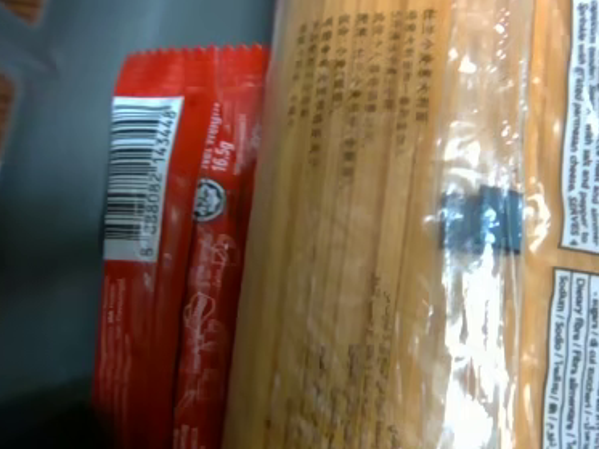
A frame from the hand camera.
Can you tell how far point (182, 8) is from the camera?
approximately 11.3 cm
Quick sanity check: point (217, 8) more than 5.3 cm out from the camera?
yes
which is nearer, point (268, 2) or point (456, 32)
point (456, 32)
From the camera, how far is point (421, 351)?
approximately 6.3 cm
What's the range from the camera to point (477, 76)?
approximately 6.6 cm
what is distance of point (331, 308) to the camera
approximately 6.7 cm
